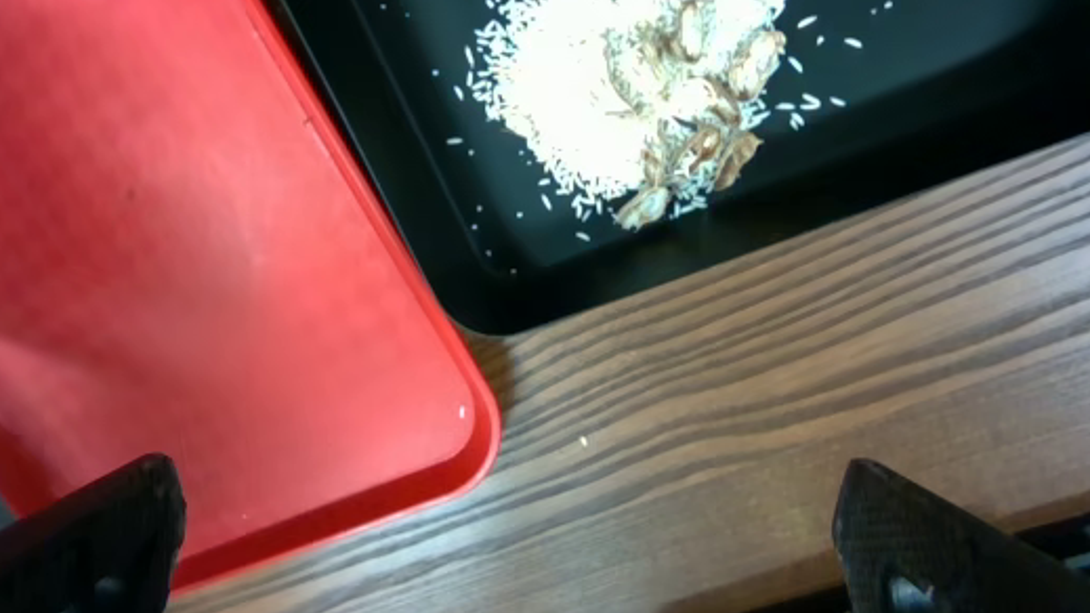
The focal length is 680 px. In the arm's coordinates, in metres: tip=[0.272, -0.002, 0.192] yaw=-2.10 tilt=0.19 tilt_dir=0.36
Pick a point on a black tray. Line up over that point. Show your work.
Black tray: at (1021, 51)
Where the gripper would land: (581, 177)
Offset right in the picture ≈ 0.156 m
Offset up in the picture ≈ 0.052 m
Picture right, in the arm's axes = (cos(yaw), sin(yaw)) = (cos(-2.10), sin(-2.10)) = (-0.505, -0.863)
Picture up, in the arm's axes = (-sin(yaw), cos(yaw)) = (0.863, -0.505)
Move = offset right · picture right + offset up · picture up = 0.156 · (-0.505, -0.863) + 0.052 · (0.863, -0.505) = (-0.034, -0.161) m
New position = tip + move = (0.272, -0.002) + (-0.034, -0.161) = (0.238, -0.163) m
Distance to move = √((-0.034)² + (-0.161)²) = 0.165 m
Lined up before moving (within 0.02 m)? 0.165 ≥ 0.02, so no
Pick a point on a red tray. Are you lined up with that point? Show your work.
Red tray: at (133, 290)
Where the gripper would land: (581, 177)
Offset right in the picture ≈ -0.222 m
Offset up in the picture ≈ -0.067 m
Picture right, in the arm's axes = (cos(yaw), sin(yaw)) = (cos(-2.10), sin(-2.10)) = (-0.505, -0.863)
Picture up, in the arm's axes = (-sin(yaw), cos(yaw)) = (0.863, -0.505)
Move = offset right · picture right + offset up · picture up = -0.222 · (-0.505, -0.863) + (-0.067) · (0.863, -0.505) = (0.054, 0.225) m
New position = tip + move = (0.272, -0.002) + (0.054, 0.225) = (0.326, 0.223) m
Distance to move = √(0.054² + 0.225²) = 0.231 m
Lined up (within 0.02 m)? 0.231 ≥ 0.02, so no
